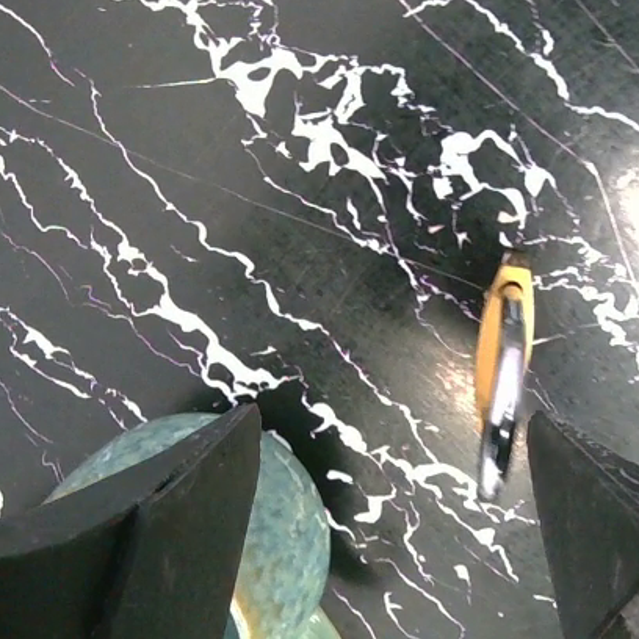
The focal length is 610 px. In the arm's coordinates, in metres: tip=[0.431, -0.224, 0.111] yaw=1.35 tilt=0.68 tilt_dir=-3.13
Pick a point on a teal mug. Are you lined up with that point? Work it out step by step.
Teal mug: at (277, 616)
Going straight down, the gripper lands at: (439, 342)
Error right in the picture ≈ -0.043 m
Error up in the picture ≈ -0.082 m
Picture right, in the arm's axes = (cos(yaw), sin(yaw)) = (cos(1.35), sin(1.35)) = (0.219, 0.976)
Picture up, in the arm's axes = (-sin(yaw), cos(yaw)) = (-0.976, 0.219)
Move = error right × picture right + error up × picture up = -0.043 × (0.219, 0.976) + (-0.082) × (-0.976, 0.219) = (0.071, -0.060) m
New position = tip + move = (0.431, -0.224) + (0.071, -0.060) = (0.502, -0.284) m
Distance to move = √(0.071² + (-0.060)²) = 0.093 m
Lined up (within 0.02 m)? 0.093 ≥ 0.02, so no
